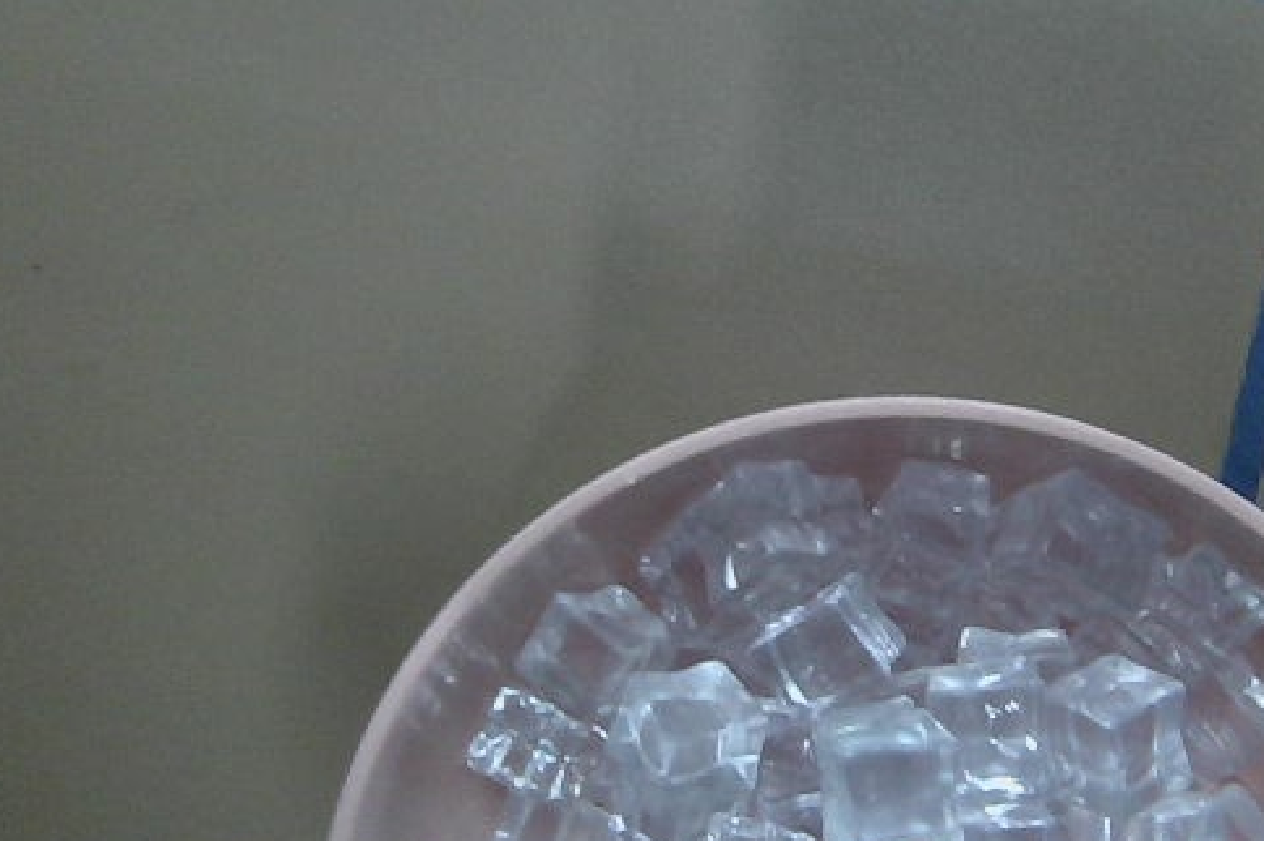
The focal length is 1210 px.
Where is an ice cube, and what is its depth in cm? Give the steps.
Location: (685, 740)
Endpoints: (615, 797), (745, 691)
Size in pixels = sqrt((745 - 615)**2 + (797 - 691)**2) = 168 px
True size ~ 3.4 cm
Distance = focal length * true size / size in pixels = 1210 * 3.4 / 168 = 24.5 cm
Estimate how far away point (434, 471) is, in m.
0.307
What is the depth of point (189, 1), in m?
0.306
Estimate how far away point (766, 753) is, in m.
0.249
